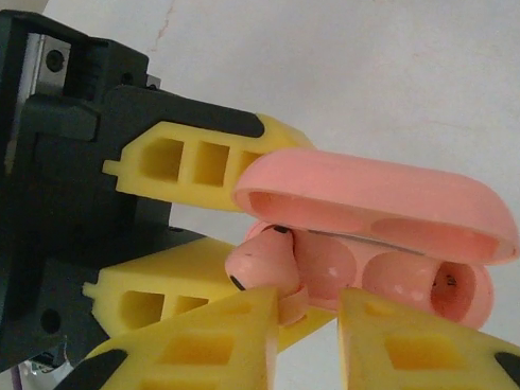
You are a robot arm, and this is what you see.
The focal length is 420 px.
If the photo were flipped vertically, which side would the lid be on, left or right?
right
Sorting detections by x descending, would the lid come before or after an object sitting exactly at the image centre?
before
